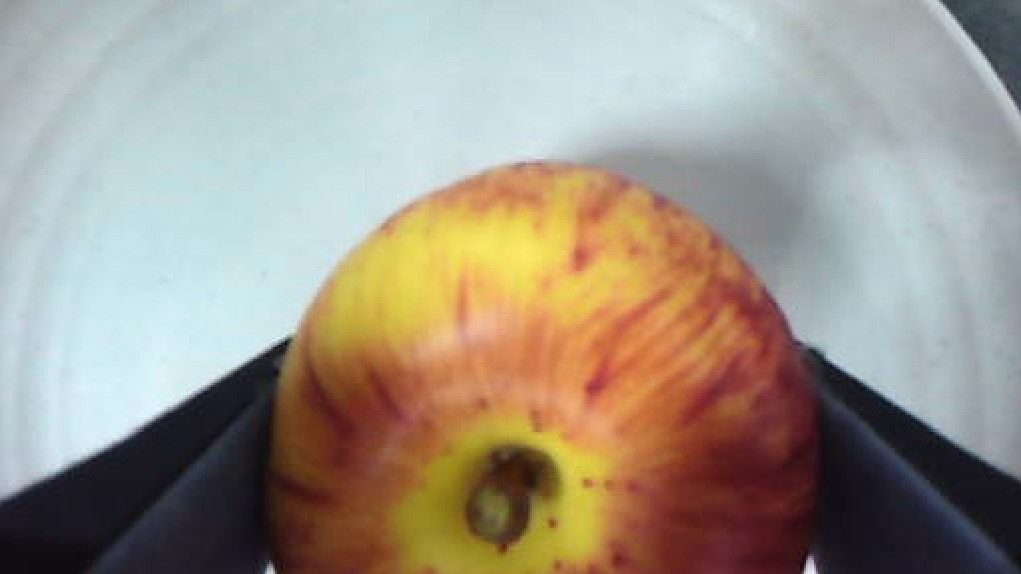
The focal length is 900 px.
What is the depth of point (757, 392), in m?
0.099
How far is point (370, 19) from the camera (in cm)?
16.5
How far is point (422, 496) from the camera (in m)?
0.097
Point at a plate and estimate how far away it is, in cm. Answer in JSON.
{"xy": [356, 1], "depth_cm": 16.4}
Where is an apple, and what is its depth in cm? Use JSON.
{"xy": [548, 390], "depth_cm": 9.5}
